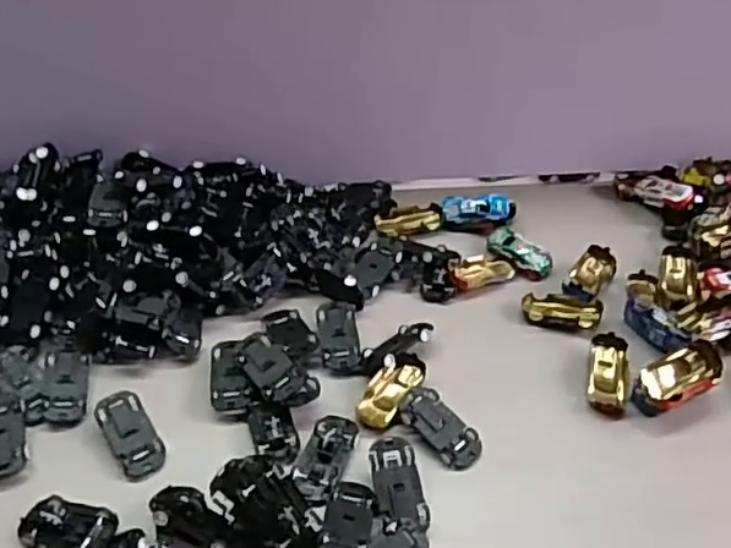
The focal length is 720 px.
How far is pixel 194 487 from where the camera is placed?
46.5 cm

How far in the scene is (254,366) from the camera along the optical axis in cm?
52.3

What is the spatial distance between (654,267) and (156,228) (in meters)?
0.42

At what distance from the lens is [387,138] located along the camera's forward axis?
144.2cm

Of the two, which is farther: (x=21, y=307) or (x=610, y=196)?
(x=610, y=196)

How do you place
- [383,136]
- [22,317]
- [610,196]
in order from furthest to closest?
[383,136] > [610,196] > [22,317]

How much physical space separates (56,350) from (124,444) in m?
0.11

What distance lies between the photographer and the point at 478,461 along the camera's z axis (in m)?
0.49

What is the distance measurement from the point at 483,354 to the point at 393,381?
74mm

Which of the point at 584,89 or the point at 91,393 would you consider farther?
the point at 584,89

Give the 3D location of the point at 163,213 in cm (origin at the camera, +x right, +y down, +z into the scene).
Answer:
(-16.7, -5.0, 60.1)

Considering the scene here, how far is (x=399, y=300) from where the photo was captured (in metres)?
0.60

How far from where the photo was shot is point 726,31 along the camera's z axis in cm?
120.9

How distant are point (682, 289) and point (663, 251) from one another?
0.04 m

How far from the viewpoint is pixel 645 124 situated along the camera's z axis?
1318mm

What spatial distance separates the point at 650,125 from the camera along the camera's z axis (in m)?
1.31

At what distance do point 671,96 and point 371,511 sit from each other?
1.10 m

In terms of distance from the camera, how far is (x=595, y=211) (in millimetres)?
695

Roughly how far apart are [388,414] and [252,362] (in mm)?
105

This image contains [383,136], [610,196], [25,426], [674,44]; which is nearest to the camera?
[25,426]

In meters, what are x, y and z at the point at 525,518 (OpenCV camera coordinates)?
(0.105, 0.160, 0.469)

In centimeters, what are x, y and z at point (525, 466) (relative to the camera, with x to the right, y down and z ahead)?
(10.9, 13.1, 48.7)

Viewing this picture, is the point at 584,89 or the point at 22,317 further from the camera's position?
the point at 584,89
